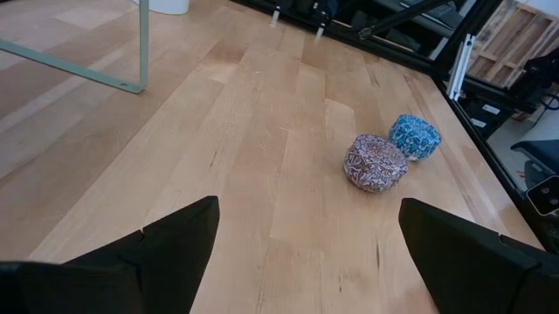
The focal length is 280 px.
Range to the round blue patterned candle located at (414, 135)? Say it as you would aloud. three hundred sixty-seven millimetres
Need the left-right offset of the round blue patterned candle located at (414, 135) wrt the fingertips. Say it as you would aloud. right by one hundred sixty-one millimetres
